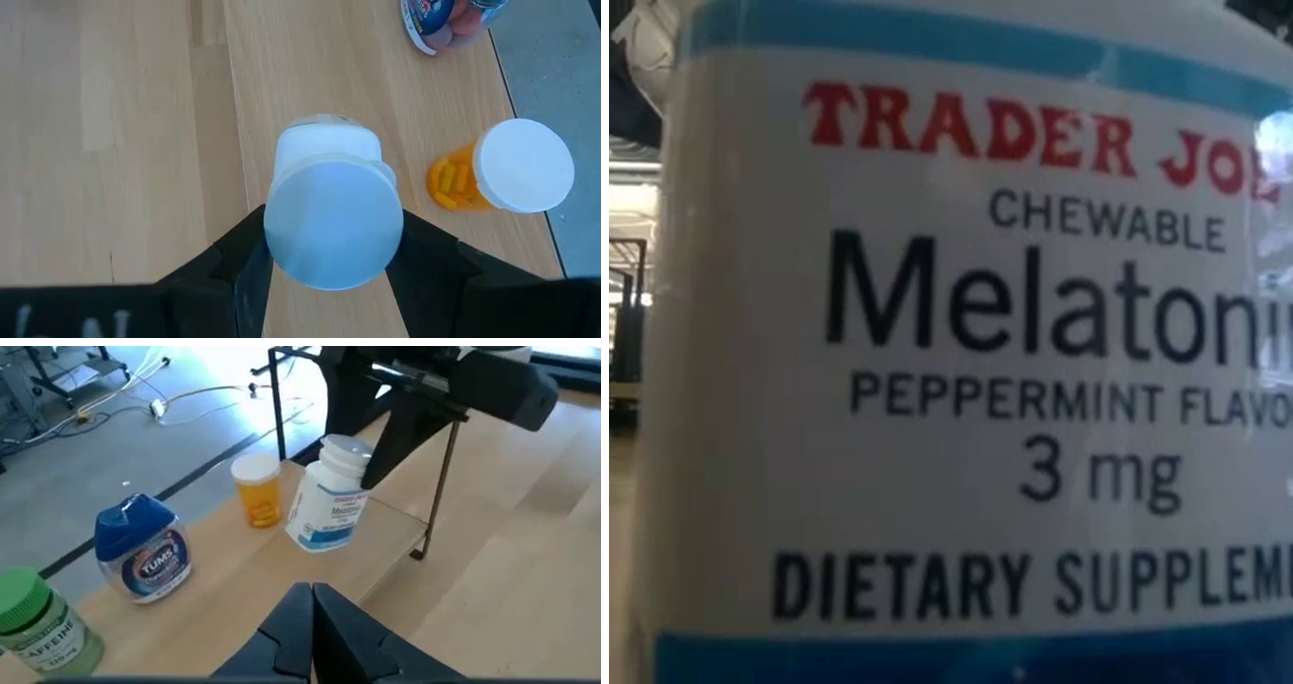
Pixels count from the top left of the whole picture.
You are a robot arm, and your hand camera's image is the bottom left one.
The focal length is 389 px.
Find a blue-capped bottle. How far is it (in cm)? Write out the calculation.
Pixel: (142, 548)
Edge pixels: (101, 569), (182, 529)
Span in the image = √((182 - 101)² + (569 - 529)²) = 90 px
True span ≈ 6.6 cm
Depth = focal length × true span / span in the image = 389 × 6.6 / 90 = 28.5 cm
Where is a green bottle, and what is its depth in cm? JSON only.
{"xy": [24, 618], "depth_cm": 23.3}
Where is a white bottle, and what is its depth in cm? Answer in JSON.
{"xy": [329, 500], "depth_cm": 27.9}
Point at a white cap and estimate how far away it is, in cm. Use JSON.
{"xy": [256, 467], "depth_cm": 36.4}
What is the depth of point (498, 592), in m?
0.364
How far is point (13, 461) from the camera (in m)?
2.377
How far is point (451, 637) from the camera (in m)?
0.337
